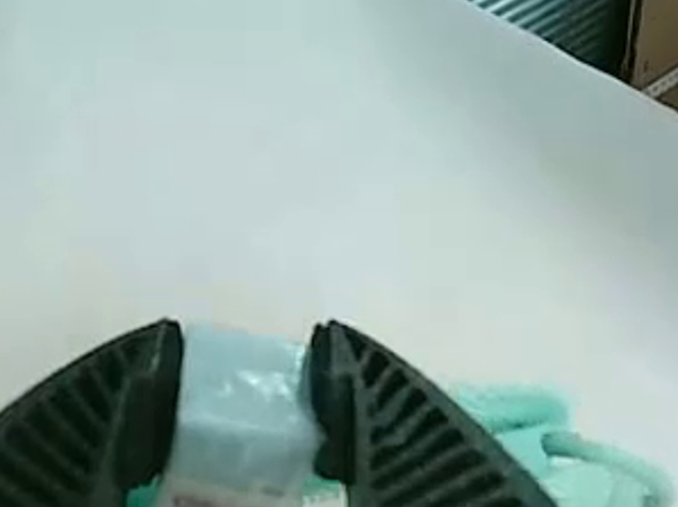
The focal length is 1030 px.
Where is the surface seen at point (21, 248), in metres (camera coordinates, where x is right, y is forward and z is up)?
(-0.131, 0.419, 0.001)

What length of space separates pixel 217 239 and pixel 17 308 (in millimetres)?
86

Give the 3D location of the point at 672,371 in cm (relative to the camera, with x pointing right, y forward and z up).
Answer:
(12.1, 40.0, -4.3)

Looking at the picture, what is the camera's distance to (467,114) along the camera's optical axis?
1.590 feet

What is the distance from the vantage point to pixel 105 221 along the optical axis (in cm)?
43.2

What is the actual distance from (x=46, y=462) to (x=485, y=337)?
31.3cm

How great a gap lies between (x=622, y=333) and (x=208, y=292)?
159 millimetres

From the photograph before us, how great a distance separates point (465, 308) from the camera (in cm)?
41.3

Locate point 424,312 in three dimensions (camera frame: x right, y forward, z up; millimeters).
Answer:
(33, 409, -23)

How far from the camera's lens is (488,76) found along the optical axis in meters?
0.503

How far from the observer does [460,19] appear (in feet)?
1.740

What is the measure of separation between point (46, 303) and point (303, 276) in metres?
0.103

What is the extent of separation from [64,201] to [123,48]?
106mm

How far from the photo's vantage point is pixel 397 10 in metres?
0.533

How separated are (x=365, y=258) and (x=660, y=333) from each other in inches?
4.54

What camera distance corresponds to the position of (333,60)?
506mm

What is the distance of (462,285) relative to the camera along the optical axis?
0.421 meters

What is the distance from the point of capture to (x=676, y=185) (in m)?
0.464
